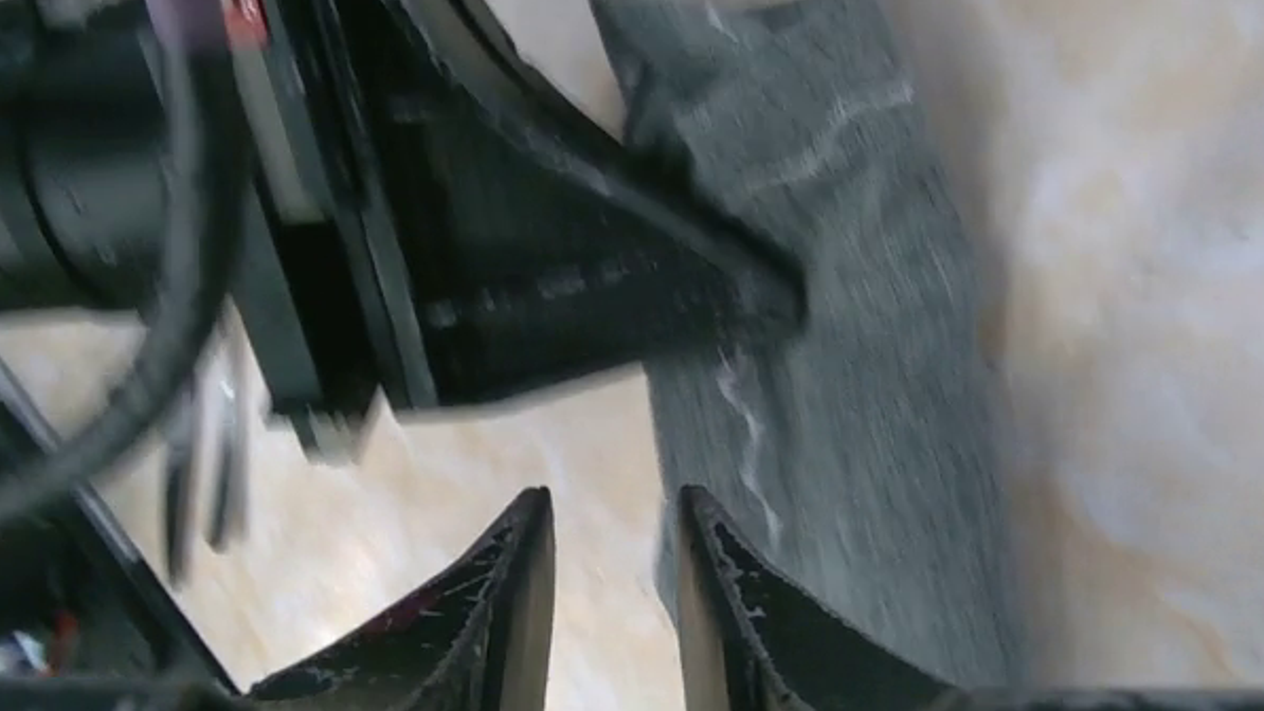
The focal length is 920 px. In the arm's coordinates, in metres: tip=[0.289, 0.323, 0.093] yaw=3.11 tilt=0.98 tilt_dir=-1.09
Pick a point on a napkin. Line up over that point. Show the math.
Napkin: pixel (841, 394)
Where the gripper would land: (785, 462)
Gap right in the image: about 0.013 m
Gap up in the image: about 0.015 m
Image right, in the arm's axes = (cos(yaw), sin(yaw)) = (cos(3.11), sin(3.11)) = (-1.000, 0.032)
Image up, in the arm's axes = (-sin(yaw), cos(yaw)) = (-0.032, -1.000)
Move = gap right * image right + gap up * image up = 0.013 * (-1.000, 0.032) + 0.015 * (-0.032, -1.000) = (-0.013, -0.015) m
Target = tip + move = (0.289, 0.323) + (-0.013, -0.015) = (0.276, 0.308) m
Length of the move = sqrt((-0.013)^2 + (-0.015)^2) = 0.01985 m
Lined up before moving (within 0.02 m)? 0.01985 < 0.02, so yes
